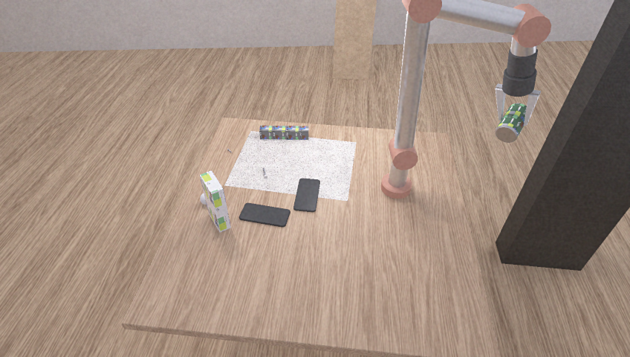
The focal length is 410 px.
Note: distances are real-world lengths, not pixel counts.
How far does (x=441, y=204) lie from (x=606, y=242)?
138.6 cm

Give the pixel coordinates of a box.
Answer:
[284, 132]

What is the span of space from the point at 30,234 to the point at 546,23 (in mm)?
2462

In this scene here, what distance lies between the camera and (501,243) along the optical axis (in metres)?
2.051

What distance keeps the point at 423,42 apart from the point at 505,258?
1392 mm

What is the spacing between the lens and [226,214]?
1.239 metres

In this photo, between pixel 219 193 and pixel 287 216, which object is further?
pixel 287 216

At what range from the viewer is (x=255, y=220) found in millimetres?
1300

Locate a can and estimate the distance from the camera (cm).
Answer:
[511,123], 120.5 cm

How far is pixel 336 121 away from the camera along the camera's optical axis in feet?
9.682

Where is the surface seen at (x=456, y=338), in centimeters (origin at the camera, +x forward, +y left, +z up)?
(102.6, -35.8, -40.5)

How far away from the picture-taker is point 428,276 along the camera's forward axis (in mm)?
1162

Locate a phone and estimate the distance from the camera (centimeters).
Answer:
(264, 215), 131.7 centimeters

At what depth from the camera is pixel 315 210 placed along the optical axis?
133.8cm

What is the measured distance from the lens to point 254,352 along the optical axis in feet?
5.562

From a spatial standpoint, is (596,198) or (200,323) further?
(596,198)

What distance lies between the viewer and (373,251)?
4.016ft

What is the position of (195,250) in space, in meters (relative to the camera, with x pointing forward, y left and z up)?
(1.220, 0.359, -0.216)

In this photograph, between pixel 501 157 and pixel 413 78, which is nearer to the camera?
pixel 413 78

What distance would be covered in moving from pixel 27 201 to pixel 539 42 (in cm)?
260.6
